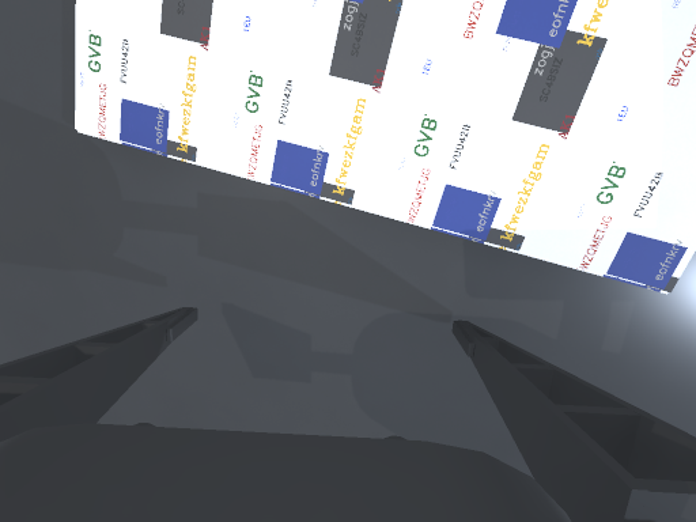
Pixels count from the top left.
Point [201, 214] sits 0.15 meters from the camera.
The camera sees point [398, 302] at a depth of 0.15 meters.
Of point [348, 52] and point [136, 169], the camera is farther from point [136, 169].
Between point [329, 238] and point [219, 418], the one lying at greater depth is point [219, 418].
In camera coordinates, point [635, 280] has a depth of 0.12 meters.
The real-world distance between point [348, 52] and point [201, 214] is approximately 0.09 meters.
